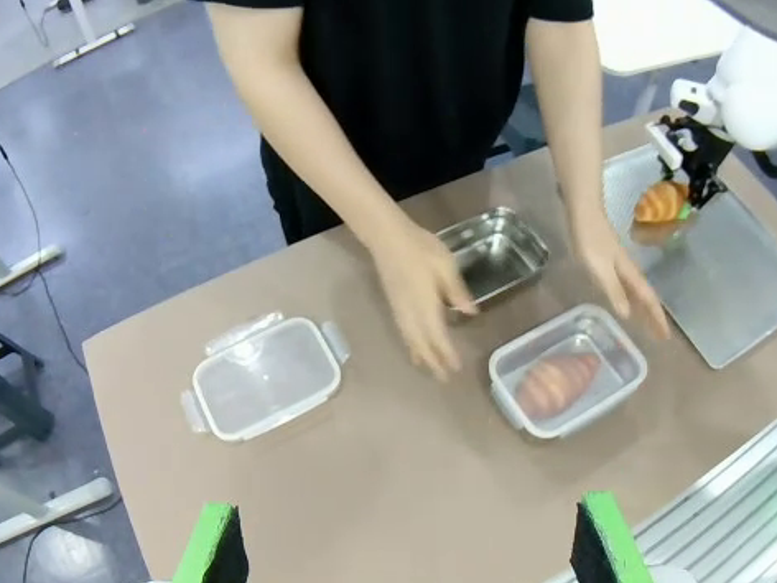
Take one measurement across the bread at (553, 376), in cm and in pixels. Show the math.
Physical size ≈ 6.9 cm
Edge pixels: (540, 361), (575, 400)
Apparent size = √((575 - 540)² + (400 - 361)²) = 52 px
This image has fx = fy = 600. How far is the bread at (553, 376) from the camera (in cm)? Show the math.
Depth = focal length · physical size / apparent size = 600 · 6.9 / 52 = 79.6 cm
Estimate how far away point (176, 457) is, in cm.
73.5
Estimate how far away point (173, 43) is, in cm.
268.5
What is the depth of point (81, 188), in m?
2.185
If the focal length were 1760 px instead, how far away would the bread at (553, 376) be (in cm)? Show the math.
Depth = focal length · physical size / apparent size = 1760 · 6.9 / 52 = 233.5 cm
